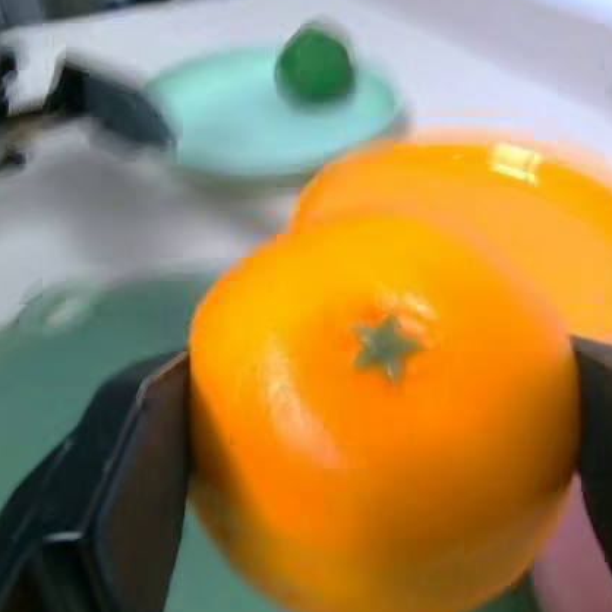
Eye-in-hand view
What does the small green fruit measure across? Tell me briefly.
Around 57 millimeters across.
Find which of the orange at <384, 378> and the small green fruit lies farther from the camera. Tell me briefly.
The small green fruit is deeper.
